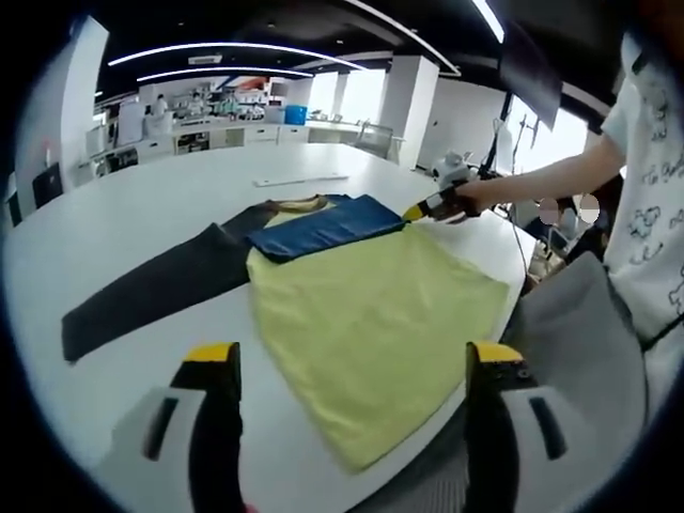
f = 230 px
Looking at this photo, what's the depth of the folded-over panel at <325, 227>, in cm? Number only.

39.0

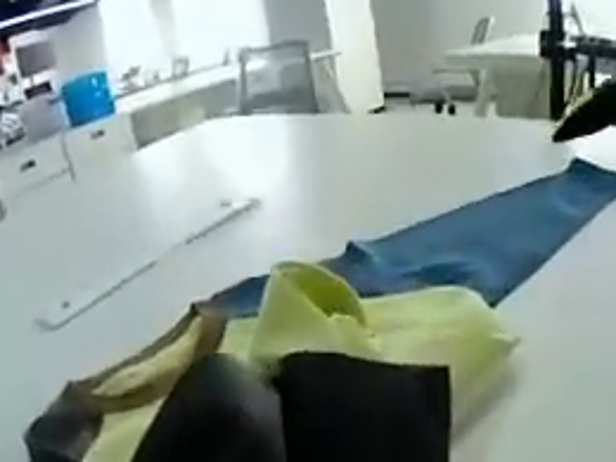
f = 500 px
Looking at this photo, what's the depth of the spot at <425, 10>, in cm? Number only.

489.0

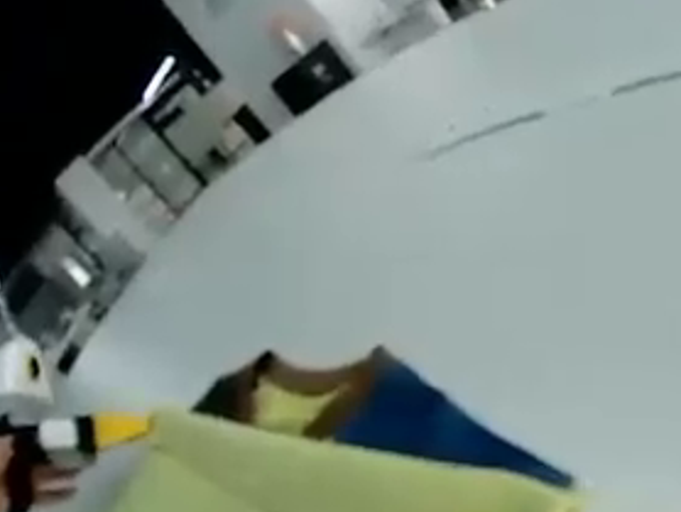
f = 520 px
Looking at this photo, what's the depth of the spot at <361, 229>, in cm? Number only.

41.6

